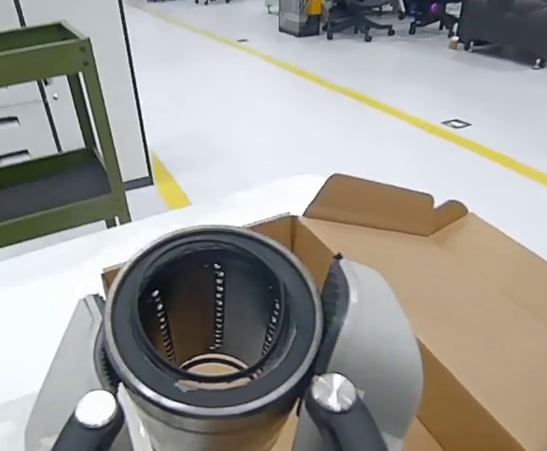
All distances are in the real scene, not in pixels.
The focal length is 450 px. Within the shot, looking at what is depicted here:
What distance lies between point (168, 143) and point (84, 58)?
5.069 ft

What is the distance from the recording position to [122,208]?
1009mm

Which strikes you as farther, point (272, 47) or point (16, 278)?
point (272, 47)

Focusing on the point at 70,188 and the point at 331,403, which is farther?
the point at 70,188

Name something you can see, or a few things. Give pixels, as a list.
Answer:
- bearing [212, 352]

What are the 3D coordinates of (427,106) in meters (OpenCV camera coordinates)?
(0.853, -0.663, 2.708)

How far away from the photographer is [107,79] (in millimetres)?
1783

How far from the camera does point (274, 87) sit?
3.11m

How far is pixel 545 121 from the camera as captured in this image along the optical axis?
2.51 meters

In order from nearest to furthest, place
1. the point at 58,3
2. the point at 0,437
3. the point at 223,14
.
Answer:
the point at 0,437, the point at 58,3, the point at 223,14

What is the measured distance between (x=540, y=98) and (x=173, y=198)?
7.522ft

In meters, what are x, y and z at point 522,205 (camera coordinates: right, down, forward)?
(0.941, -0.073, 1.786)

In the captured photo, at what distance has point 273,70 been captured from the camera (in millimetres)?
3420

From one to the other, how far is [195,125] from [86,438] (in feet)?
8.61

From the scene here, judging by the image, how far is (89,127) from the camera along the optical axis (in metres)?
1.23

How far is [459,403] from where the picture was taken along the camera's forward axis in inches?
11.87

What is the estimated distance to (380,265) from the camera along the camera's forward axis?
430 mm

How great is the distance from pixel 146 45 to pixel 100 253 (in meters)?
4.12
